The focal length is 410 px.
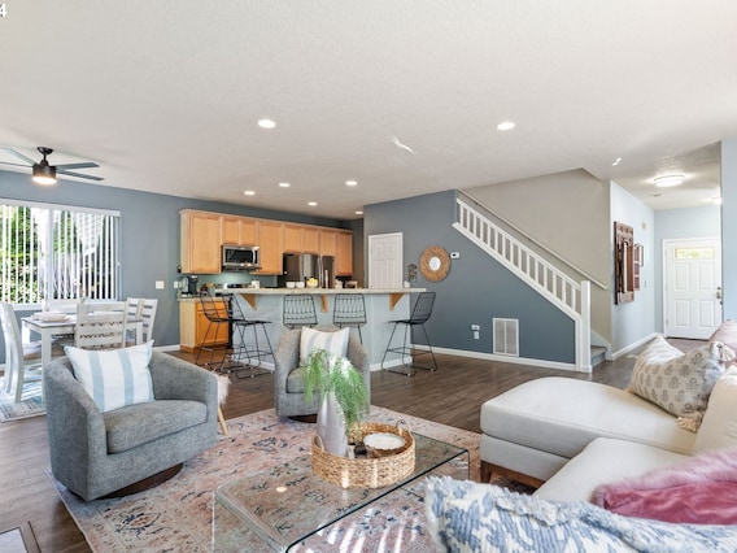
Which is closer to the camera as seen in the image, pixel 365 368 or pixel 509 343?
pixel 365 368

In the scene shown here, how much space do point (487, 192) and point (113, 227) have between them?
6.25 m

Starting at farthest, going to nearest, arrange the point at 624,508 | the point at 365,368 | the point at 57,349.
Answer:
1. the point at 57,349
2. the point at 365,368
3. the point at 624,508

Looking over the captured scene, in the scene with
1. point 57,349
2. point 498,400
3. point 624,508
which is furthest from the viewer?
point 57,349

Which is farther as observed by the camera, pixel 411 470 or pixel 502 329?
pixel 502 329

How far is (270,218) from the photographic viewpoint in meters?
8.83

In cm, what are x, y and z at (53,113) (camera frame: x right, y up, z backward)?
(-276, 143, -358)

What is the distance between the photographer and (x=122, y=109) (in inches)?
138

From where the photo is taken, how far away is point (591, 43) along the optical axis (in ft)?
8.61

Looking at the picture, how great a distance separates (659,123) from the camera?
4.00 meters

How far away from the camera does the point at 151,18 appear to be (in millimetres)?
2308

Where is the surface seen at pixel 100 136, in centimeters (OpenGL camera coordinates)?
(-274, 143, -418)

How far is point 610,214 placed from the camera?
19.9ft

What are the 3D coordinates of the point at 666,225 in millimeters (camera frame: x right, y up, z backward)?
(6205, 1070, -8674)

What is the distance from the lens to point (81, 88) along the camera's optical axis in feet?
10.2

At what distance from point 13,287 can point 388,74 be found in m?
5.99

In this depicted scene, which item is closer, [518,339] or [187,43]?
[187,43]

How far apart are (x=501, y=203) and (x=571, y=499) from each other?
6.27 meters

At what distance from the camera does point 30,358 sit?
4067 millimetres

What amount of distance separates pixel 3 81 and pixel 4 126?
117cm

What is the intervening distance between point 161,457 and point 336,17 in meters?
2.68

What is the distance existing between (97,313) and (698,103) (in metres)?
5.88

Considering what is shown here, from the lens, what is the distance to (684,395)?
203 cm
